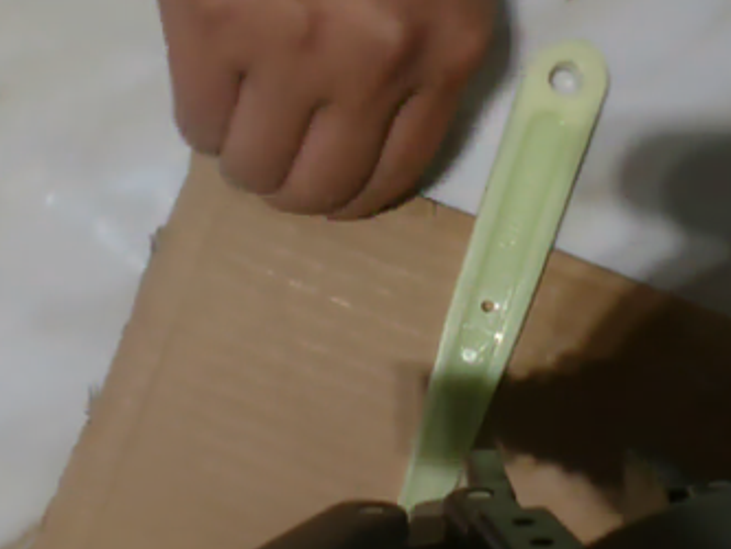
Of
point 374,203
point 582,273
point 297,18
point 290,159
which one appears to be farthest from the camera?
point 582,273

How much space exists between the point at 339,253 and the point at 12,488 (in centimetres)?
12.7

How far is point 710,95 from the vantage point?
0.967 feet

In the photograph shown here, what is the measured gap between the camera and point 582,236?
299 mm

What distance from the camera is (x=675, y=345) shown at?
29.7 centimetres

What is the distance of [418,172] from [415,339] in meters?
0.06

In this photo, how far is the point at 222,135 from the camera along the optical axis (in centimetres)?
25.3

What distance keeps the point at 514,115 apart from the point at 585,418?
94 millimetres

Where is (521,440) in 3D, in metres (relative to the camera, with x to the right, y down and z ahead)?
(0.047, 0.050, 0.302)

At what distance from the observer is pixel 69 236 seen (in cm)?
31.2

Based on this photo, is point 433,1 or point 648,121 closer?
point 433,1

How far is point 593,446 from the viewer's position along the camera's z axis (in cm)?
30.0

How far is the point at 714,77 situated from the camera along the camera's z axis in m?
0.29

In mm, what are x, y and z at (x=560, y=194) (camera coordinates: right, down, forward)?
(58, -24, 294)

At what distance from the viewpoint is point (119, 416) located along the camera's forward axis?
0.31 metres

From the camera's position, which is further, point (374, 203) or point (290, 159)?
point (374, 203)

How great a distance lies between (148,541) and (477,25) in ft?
0.61

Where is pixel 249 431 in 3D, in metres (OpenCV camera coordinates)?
(-0.036, 0.048, 0.308)

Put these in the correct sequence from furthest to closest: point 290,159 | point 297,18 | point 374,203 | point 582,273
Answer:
point 582,273, point 374,203, point 290,159, point 297,18

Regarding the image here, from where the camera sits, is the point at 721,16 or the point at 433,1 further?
the point at 721,16

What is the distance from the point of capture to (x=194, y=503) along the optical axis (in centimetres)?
31.1

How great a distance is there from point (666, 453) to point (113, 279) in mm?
178

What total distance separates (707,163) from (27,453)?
0.749 feet
